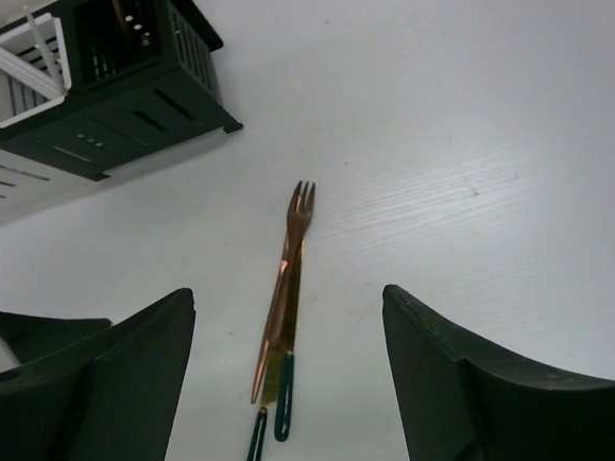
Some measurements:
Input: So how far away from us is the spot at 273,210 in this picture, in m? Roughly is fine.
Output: 0.42 m
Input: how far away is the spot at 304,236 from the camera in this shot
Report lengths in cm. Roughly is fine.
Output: 41 cm
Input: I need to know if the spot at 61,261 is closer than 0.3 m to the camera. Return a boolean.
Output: False
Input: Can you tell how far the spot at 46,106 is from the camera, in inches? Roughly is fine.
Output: 14 in
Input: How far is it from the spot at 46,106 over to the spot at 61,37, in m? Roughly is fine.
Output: 0.06 m
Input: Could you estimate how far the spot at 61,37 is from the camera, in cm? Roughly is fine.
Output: 35 cm
